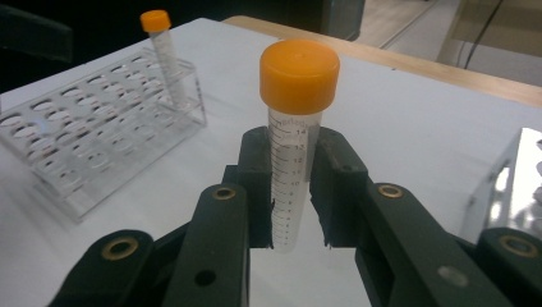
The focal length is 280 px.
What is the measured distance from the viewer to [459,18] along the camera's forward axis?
123.9cm

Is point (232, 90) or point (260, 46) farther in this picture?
point (260, 46)

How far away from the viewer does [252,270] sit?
0.19m

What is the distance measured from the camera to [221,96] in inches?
14.00

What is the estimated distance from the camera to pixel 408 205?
0.07 m

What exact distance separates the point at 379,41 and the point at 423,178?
2141 millimetres

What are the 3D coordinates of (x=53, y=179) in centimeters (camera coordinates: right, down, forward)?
(-15.5, 1.9, 19.7)

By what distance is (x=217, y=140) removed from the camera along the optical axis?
0.967ft

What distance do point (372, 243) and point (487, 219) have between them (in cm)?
14.4

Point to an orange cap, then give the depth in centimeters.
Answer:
[299, 79], 5.8 centimeters

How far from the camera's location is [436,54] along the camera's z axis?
1.91m

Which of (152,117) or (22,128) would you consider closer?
(22,128)

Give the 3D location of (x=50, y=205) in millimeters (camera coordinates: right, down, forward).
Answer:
(-190, 45, 238)

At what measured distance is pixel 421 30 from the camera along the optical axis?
2237mm

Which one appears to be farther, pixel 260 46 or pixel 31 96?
pixel 260 46

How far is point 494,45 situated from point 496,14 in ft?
0.41

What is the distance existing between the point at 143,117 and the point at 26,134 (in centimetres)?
8.4

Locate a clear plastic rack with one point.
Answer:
[96,146]

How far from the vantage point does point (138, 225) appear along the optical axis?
0.22 metres
